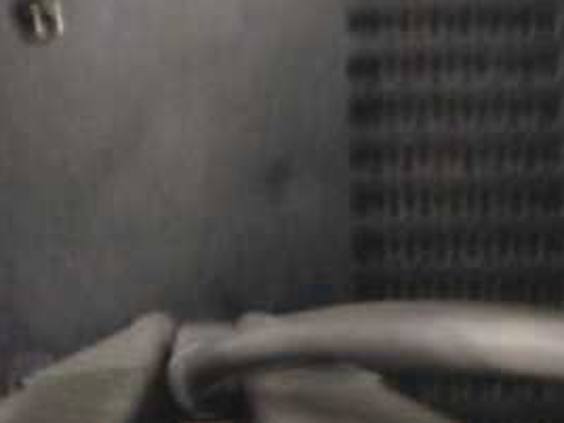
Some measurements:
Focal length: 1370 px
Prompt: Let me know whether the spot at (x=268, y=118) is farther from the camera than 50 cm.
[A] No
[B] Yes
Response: A

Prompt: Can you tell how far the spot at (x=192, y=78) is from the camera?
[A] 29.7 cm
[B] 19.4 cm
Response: B

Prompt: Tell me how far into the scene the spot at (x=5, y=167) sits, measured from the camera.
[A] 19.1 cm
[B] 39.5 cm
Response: A

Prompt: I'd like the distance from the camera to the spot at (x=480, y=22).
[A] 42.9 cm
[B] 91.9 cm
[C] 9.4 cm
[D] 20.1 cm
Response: D

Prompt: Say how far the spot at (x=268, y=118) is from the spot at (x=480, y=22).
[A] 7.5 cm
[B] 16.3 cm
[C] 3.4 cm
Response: C

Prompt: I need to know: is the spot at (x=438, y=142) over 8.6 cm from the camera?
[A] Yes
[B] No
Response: A

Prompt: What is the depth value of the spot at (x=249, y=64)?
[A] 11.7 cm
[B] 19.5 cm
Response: B

